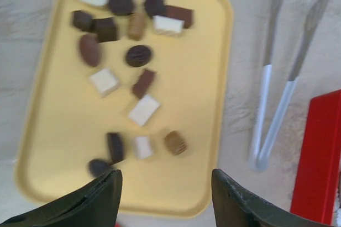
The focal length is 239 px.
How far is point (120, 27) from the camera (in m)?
0.293
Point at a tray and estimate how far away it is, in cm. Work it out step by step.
Pixel: (73, 143)
Opposite edges: (33, 88), (222, 111)
Size in pixels = sqrt((222 - 33)^2 + (111 - 88)^2) = 190 px
Actual size: about 22.7 cm
Distance = focal length * actual size / size in pixels = 239 * 22.7 / 190 = 28.6 cm
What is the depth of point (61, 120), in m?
0.268
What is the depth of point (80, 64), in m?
0.280
